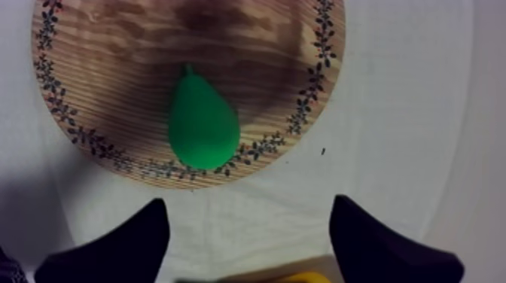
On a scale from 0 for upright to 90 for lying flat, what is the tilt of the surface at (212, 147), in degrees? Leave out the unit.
83
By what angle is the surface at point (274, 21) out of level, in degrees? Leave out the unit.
0
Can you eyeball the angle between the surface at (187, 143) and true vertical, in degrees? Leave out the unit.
63
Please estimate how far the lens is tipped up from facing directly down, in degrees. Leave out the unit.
24
